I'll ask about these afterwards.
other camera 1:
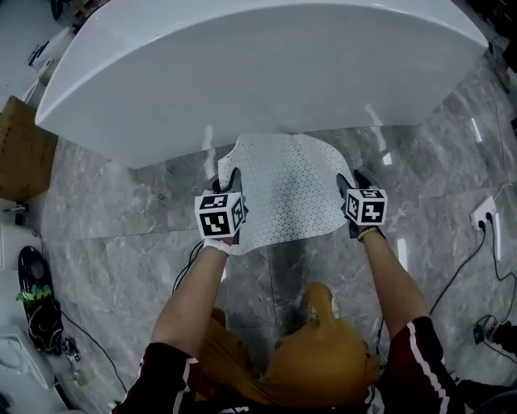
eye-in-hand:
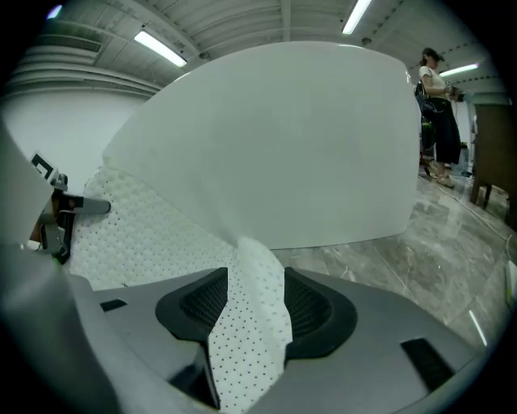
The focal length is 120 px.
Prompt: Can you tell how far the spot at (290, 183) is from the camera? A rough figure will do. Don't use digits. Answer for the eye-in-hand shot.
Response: twenty-seven centimetres

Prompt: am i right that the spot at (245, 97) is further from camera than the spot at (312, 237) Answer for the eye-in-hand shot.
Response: no

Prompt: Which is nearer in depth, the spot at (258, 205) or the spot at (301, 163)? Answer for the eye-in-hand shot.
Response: the spot at (301, 163)

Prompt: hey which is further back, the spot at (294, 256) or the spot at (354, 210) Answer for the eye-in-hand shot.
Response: the spot at (294, 256)

